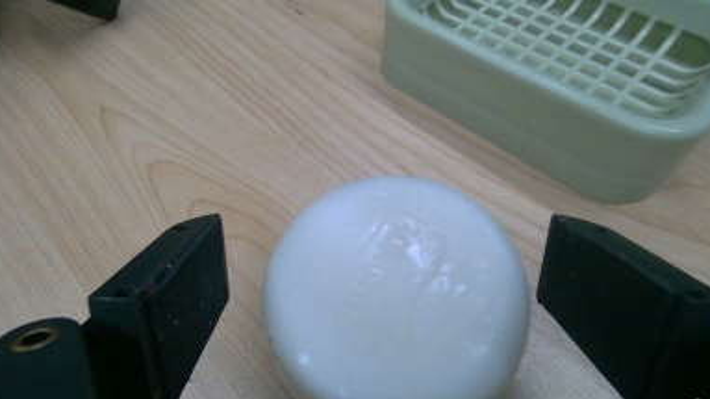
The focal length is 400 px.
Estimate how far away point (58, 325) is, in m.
0.062
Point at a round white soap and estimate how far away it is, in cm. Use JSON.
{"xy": [397, 284], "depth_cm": 9.3}
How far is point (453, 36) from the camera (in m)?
0.140
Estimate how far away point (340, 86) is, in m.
0.180
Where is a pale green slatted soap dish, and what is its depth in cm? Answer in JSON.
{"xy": [633, 91], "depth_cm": 14.8}
